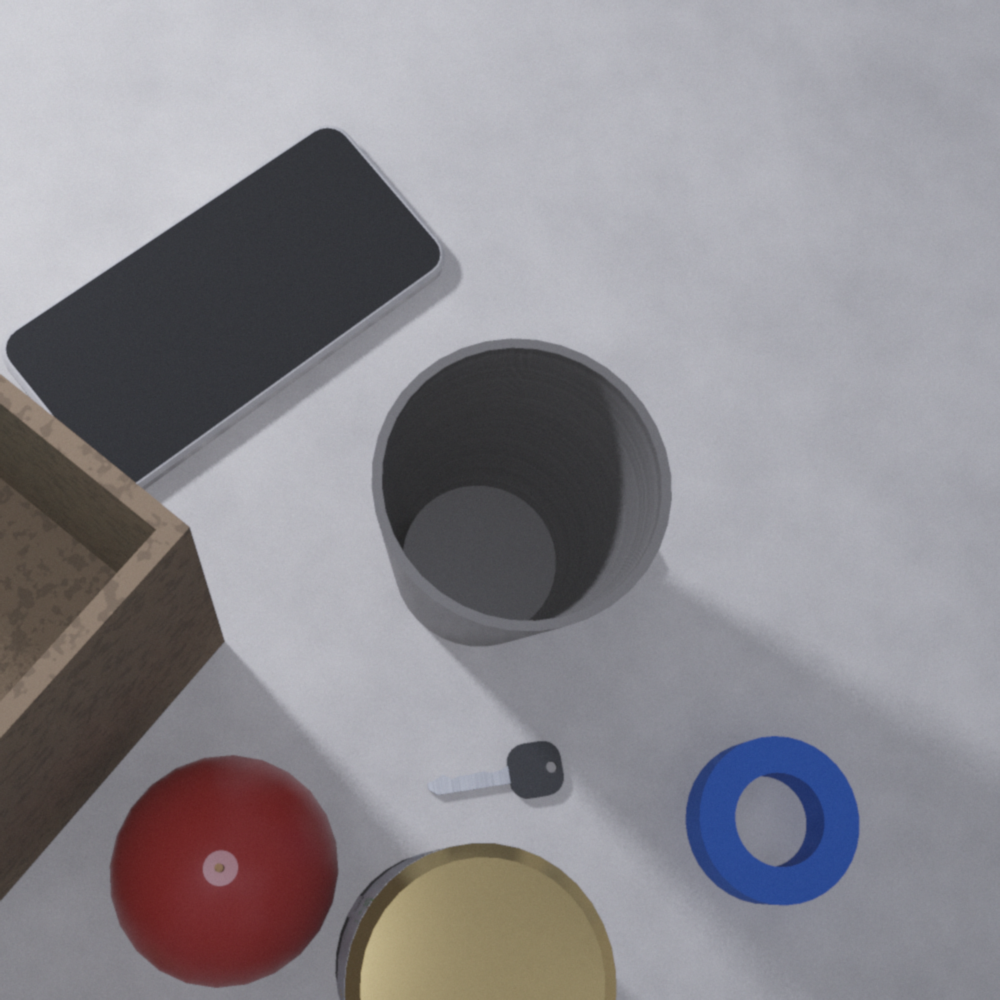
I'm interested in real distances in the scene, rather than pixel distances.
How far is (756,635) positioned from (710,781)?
0.207 feet

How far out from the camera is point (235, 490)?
52.2cm

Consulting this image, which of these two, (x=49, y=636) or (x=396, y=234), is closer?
(x=49, y=636)

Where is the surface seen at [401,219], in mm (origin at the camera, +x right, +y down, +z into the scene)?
(-38, -107, 549)

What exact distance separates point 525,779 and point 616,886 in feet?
0.160

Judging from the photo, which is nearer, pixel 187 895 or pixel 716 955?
pixel 187 895

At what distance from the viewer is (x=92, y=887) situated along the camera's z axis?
0.481 meters

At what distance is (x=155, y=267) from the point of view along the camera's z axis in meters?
0.531

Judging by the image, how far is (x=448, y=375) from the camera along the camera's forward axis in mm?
433

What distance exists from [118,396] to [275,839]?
17.7cm

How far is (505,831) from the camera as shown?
50.4cm

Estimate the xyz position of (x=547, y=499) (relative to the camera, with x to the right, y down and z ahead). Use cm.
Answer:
(1.7, 0.0, 51.7)

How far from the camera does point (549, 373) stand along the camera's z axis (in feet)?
1.458

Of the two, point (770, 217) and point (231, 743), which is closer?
point (231, 743)

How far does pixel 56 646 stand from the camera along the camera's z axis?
33.4 centimetres

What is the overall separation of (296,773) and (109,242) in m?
0.210

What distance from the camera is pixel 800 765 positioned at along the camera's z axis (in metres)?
0.505
